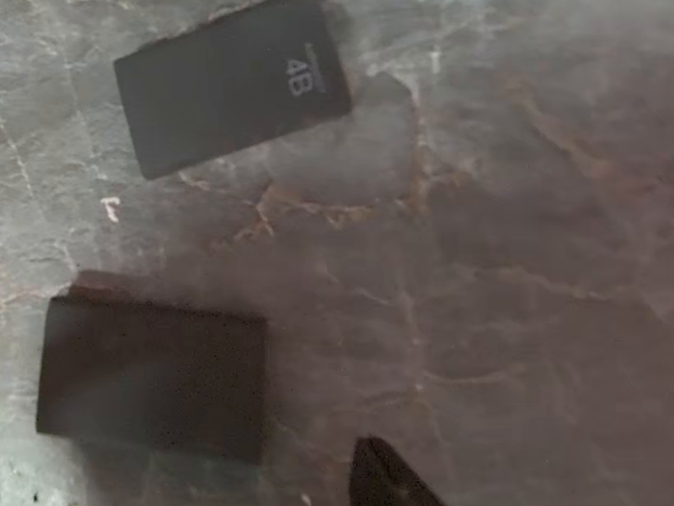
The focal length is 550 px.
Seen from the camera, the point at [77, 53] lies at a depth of 11.2 centimetres.
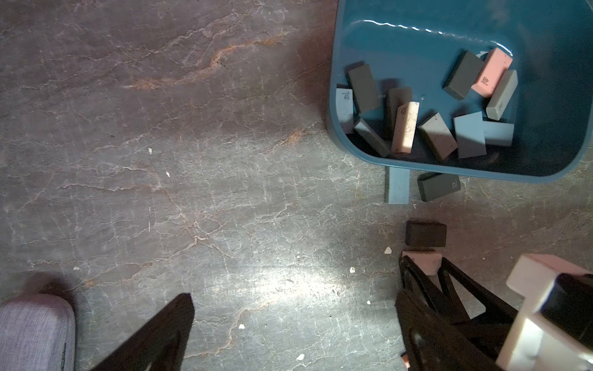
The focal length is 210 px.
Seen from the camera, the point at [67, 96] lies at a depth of 21.4 centimetres.
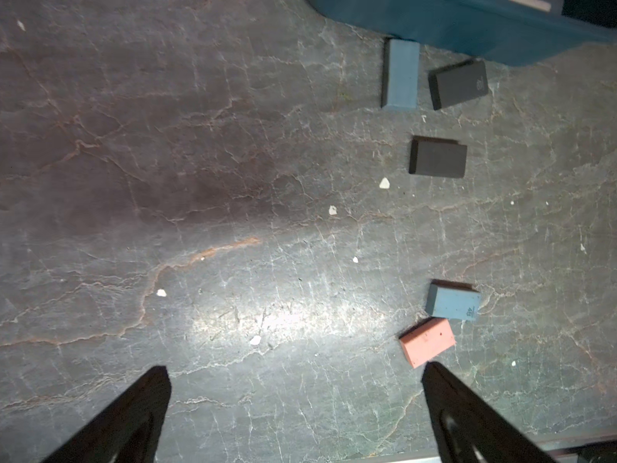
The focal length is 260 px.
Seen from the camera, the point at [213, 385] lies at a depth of 20.4 centimetres.
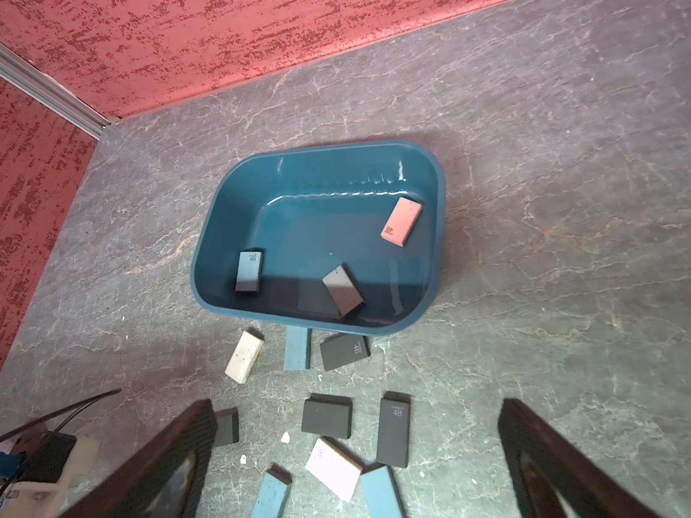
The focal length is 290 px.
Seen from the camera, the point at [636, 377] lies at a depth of 20.3 centimetres.
